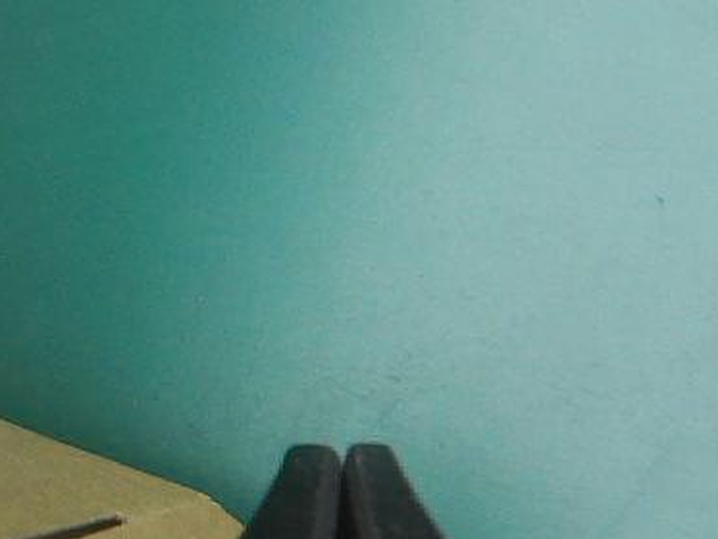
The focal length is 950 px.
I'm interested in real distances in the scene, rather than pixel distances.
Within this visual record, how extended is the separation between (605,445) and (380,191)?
0.124 metres

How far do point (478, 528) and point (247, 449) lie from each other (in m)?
0.087

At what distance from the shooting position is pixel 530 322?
0.351 meters

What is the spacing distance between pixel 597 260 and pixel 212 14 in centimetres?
18.2

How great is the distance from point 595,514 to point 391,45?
19.3cm

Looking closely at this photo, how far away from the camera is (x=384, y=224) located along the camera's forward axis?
36.3 centimetres

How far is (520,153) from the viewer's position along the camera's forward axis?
1.198ft

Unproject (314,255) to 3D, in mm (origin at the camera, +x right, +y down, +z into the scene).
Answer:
(-17, -6, 362)

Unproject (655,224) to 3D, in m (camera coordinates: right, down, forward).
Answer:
(0.109, -0.017, 0.355)

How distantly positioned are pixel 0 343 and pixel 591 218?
0.229 metres

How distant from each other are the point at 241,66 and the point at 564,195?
0.137 metres

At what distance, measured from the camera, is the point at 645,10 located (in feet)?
1.225

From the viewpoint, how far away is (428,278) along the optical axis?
357 millimetres

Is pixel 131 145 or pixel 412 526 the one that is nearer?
pixel 412 526

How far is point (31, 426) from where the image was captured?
1.168ft

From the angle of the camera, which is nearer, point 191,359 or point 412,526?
point 412,526

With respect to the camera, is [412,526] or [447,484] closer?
[412,526]

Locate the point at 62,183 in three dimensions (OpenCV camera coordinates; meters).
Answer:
(-0.118, -0.034, 0.375)

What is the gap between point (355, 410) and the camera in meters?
0.349

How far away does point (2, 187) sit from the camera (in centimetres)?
37.6

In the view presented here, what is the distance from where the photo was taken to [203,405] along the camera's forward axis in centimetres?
35.3
